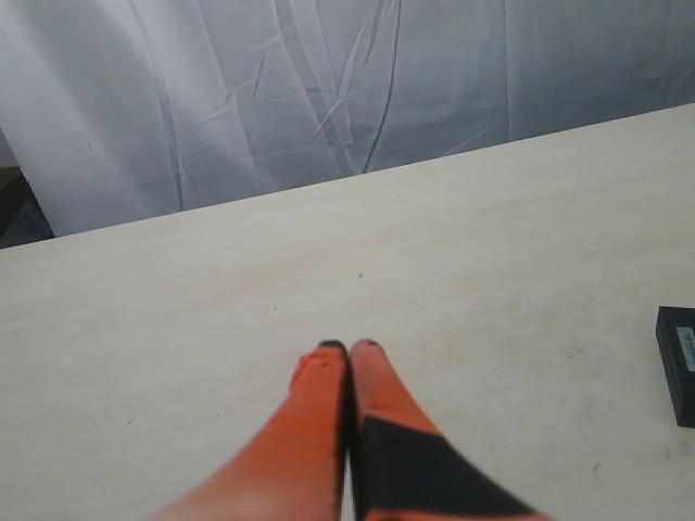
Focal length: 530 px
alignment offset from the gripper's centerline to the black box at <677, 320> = 212 mm to the right and 102 mm down
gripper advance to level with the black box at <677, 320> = 207 mm
